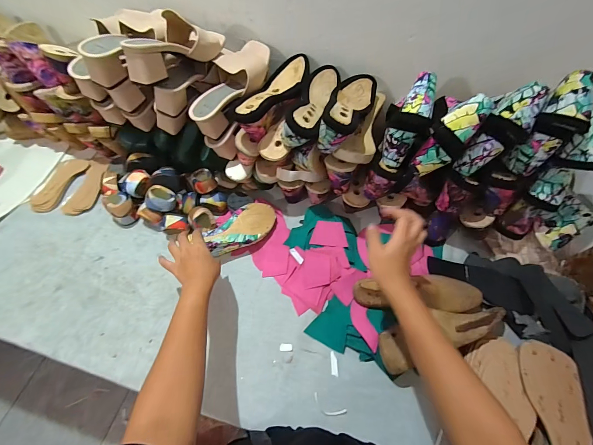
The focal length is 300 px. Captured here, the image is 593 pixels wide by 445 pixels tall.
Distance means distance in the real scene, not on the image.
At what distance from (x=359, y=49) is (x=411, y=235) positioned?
41.8 centimetres

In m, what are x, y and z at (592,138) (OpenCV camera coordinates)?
(0.444, -0.126, 0.444)

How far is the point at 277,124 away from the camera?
60.9 cm

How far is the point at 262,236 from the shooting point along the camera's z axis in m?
0.65

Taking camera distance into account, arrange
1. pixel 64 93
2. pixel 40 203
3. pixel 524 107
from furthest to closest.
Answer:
pixel 40 203, pixel 64 93, pixel 524 107

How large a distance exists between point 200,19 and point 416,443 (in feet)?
2.93

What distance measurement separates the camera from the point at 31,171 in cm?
76.9

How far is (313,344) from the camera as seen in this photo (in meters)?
0.56

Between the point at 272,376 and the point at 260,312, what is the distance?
0.392ft

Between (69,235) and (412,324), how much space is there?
2.443 ft

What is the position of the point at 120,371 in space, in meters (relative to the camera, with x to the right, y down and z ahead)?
(-0.321, 0.271, 0.539)

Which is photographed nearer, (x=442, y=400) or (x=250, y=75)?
(x=442, y=400)

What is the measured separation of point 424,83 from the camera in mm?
494

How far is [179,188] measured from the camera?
0.69 meters

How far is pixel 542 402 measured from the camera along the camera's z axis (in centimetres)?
45.7

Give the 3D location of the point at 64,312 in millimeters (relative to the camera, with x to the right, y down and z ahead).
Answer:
(-467, 181, 596)

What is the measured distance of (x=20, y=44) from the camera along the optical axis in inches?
23.07

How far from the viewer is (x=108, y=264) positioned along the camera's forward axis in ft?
2.12

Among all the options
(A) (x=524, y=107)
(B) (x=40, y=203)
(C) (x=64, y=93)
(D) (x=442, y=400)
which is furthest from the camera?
(B) (x=40, y=203)

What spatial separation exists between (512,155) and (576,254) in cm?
25.4

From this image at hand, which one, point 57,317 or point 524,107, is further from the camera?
point 57,317

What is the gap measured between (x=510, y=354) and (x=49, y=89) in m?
1.03

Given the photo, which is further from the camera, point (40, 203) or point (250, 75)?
point (40, 203)
